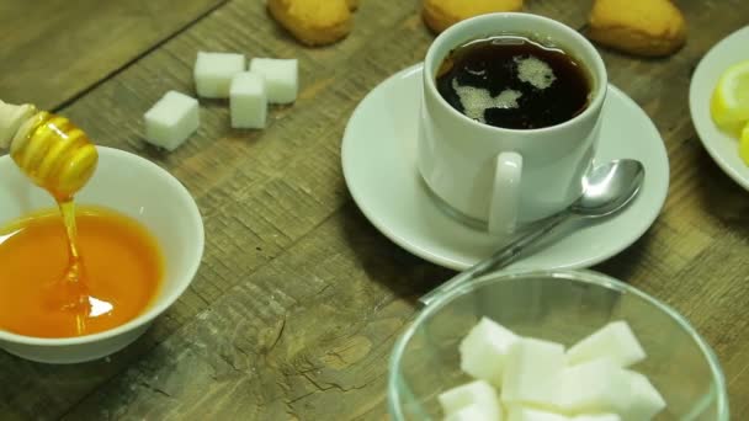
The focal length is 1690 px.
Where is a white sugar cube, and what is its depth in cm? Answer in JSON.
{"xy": [591, 388], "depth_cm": 59.0}
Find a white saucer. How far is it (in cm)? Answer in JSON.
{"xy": [452, 239], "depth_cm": 70.1}
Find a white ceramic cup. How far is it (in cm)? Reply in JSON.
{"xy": [504, 154], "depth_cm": 66.7}
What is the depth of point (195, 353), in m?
0.678
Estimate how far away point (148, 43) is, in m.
0.801
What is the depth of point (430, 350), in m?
0.625
